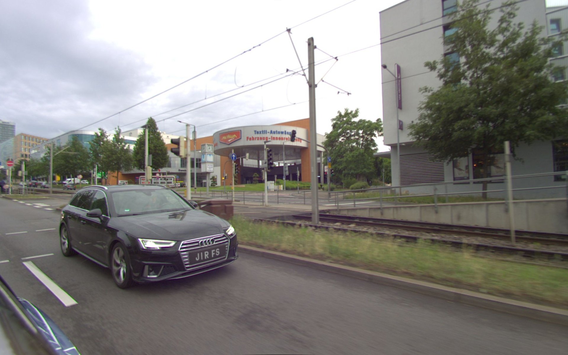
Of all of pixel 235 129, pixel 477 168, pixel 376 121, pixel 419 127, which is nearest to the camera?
pixel 419 127

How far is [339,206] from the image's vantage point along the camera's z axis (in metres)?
18.0

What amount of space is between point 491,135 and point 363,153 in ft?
62.2

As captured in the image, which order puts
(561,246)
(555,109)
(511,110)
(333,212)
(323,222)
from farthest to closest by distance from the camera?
(555,109), (511,110), (333,212), (323,222), (561,246)

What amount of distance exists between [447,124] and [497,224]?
12776 mm

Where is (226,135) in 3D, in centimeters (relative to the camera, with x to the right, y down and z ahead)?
(-1389, -1037, 7749)

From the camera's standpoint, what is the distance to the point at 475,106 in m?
21.0

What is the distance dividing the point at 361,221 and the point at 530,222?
5739 millimetres

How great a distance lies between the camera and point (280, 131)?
7532 centimetres

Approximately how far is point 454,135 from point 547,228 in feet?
40.6

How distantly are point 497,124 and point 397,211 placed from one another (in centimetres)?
1471

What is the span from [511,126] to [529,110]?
16.8ft

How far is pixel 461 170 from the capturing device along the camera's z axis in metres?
30.7

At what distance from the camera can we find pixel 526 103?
1872cm

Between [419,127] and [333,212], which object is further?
[419,127]

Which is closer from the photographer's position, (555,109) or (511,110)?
(511,110)

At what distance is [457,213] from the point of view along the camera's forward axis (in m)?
11.9

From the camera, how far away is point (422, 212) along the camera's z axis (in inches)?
503

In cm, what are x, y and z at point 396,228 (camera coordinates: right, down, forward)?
(422, 181, 1064)

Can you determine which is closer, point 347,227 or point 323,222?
point 347,227

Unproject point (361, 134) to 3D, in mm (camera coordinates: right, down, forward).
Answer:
(13731, -6868, 49158)

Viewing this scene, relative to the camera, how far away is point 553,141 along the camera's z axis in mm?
22152

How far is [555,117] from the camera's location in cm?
1760
